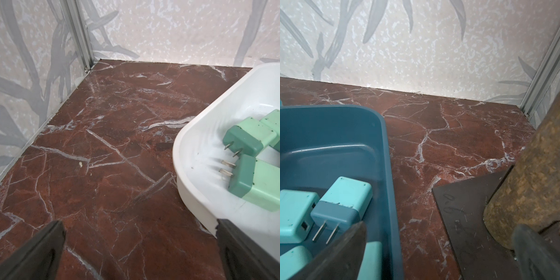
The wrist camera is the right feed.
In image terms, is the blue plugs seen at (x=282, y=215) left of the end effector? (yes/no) Yes.
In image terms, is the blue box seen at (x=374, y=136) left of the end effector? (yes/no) Yes.
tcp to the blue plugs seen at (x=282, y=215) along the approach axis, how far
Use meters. Approx. 0.036 m.
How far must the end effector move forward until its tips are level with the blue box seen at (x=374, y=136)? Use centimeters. 15.0 cm from the fingertips.
